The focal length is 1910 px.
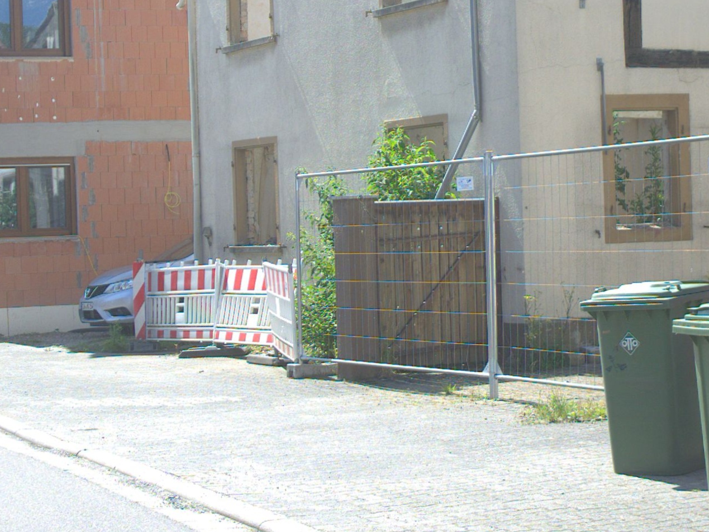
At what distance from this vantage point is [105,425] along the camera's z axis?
15.9 meters

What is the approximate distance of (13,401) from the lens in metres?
18.3

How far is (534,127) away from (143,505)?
8631mm

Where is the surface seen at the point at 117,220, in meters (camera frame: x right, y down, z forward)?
(-3.66, -0.70, 29.41)

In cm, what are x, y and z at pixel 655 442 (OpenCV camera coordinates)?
(169, 98, 1083)

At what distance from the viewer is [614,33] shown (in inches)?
742

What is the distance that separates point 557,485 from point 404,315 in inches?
301

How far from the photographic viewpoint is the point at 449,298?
729 inches

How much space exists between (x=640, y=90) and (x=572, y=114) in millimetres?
832

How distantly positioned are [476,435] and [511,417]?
120 cm

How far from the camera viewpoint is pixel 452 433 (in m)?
13.8

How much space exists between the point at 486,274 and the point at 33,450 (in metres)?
5.75

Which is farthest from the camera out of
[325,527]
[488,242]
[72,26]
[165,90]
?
[72,26]

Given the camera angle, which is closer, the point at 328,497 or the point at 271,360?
the point at 328,497

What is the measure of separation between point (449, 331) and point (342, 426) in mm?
4147

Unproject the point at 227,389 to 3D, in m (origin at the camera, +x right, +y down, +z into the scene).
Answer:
(-1.21, 1.17, 18.29)

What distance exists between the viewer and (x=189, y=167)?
29.8 meters

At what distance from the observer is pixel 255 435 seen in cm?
1413

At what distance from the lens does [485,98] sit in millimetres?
19286

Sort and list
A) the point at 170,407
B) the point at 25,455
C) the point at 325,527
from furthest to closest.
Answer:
the point at 170,407 → the point at 25,455 → the point at 325,527

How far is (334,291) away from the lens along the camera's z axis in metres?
20.4

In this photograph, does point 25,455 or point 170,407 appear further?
point 170,407

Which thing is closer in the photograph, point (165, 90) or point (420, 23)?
point (420, 23)
